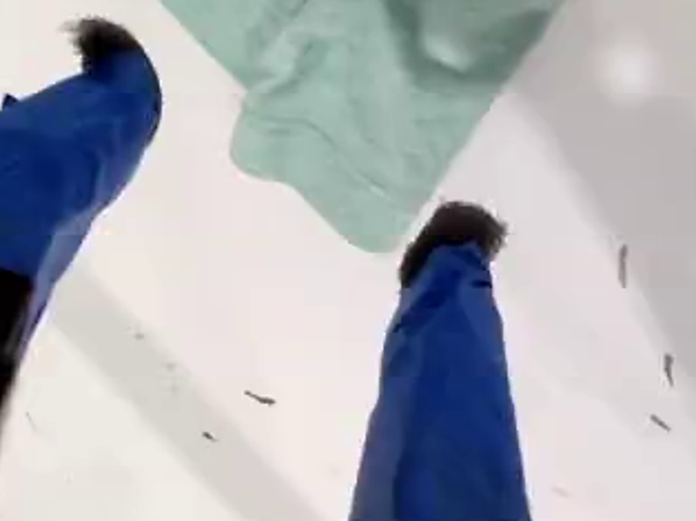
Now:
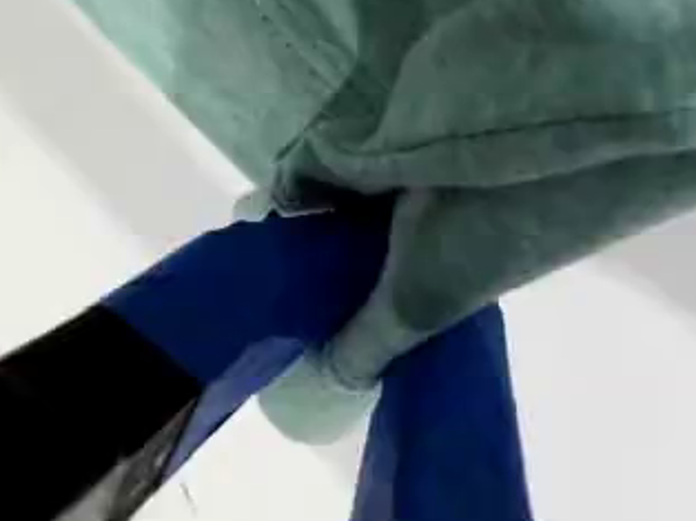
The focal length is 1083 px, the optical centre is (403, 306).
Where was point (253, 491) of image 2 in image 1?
[86, 391]
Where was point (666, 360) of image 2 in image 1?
[265, 244]
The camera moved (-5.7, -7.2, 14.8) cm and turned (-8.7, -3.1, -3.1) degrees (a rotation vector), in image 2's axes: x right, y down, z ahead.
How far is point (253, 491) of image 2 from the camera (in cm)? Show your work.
Same point in image 1: (86, 391)
Lens distortion: small
Without the rotation = (86, 391) rotated by (8.7, 3.1, 3.1) degrees = (149, 211)
Disparity in y = 211 - 491 = -280 px
Pixels from centre = 211 - 306 = -95 px
Depth = (focal length * move down - pixels from centre * move ahead) / disparity = (1083 * (-7.2) - (-95) * 14.8) / (-280) = (-7797.6 - (-1406)) / (-280) = -6391.6 / (-280) = 22.8 cm
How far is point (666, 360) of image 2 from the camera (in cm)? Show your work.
Same point in image 1: (265, 244)
Lens distortion: small
Without the rotation = (265, 244) rotated by (8.7, 3.1, 3.1) degrees = (330, 71)
Disparity in x = 330 - 666 = -336 px
Pixels from centre = 330 - 403 = -73 px
Depth = (focal length * move right - pixels from centre * move ahead) / disparity = (1083 * (-5.7) - (-73) * 14.8) / (-336) = (-6173.1 - (-1080.4)) / (-336) = -5092.7 / (-336) = 15.2 cm
